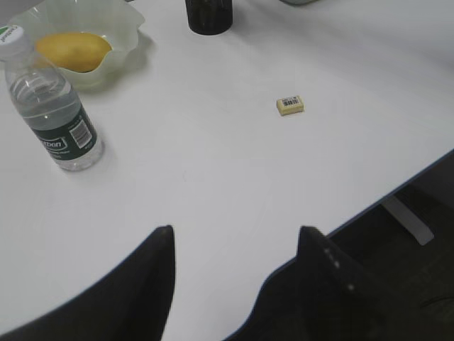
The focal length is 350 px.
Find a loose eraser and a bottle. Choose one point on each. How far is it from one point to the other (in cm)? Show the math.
Loose eraser: pixel (291, 106), depth ≈ 46.6 cm
Bottle: pixel (57, 114), depth ≈ 35.9 cm
Difference across the image ≈ 26.1 cm
Depth difference = 46.6 - 35.9 = 10.7 cm
Total distance = sqrt(difference across the image^2 + depth difference^2) = sqrt(26.1^2 + 10.7^2) = 28.2 cm
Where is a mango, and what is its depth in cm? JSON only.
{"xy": [71, 50], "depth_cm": 50.3}
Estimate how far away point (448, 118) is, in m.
0.456
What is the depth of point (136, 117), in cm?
48.2
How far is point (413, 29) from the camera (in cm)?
57.9
